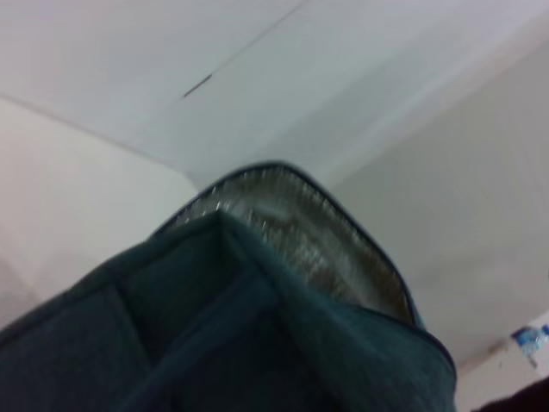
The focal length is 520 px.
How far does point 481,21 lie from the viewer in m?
1.019

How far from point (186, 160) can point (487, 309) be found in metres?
1.149

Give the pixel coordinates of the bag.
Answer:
(257, 310)

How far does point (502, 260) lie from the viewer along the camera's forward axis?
1.563 metres

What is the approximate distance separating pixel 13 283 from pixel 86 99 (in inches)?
10.11

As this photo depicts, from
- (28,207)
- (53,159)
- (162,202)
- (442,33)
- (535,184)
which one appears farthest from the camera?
(535,184)

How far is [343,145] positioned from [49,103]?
2.716 feet

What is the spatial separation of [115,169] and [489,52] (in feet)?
3.300

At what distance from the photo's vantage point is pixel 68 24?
0.434m

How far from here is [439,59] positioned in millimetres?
1074

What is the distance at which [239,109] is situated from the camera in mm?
755

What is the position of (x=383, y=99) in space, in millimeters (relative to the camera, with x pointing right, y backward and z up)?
(226, -1103, 222)

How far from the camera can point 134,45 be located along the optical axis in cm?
50.2

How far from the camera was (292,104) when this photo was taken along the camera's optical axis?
85.3cm

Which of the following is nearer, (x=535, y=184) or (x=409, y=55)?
(x=409, y=55)

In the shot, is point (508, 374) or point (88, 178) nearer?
point (88, 178)

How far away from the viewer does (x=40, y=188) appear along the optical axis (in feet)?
1.422

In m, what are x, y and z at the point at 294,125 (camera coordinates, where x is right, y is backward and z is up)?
(0.035, -0.941, 0.145)
